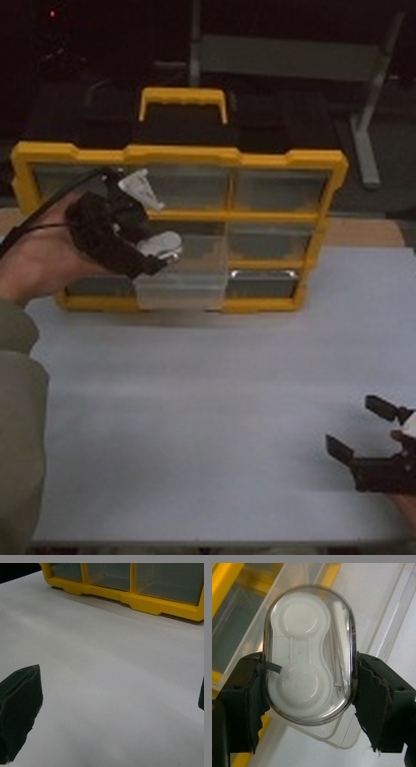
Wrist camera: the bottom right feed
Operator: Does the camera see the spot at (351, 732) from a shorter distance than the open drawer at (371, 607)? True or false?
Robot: true
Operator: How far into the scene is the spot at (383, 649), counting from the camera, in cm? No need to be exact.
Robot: It's about 32 cm away.
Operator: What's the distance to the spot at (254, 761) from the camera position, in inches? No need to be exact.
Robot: Approximately 11 in.
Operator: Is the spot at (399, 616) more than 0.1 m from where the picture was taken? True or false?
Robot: true
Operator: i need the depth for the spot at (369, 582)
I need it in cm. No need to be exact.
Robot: Maybe 36 cm.
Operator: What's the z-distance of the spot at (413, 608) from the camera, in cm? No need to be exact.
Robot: The camera is 34 cm from the spot at (413, 608).
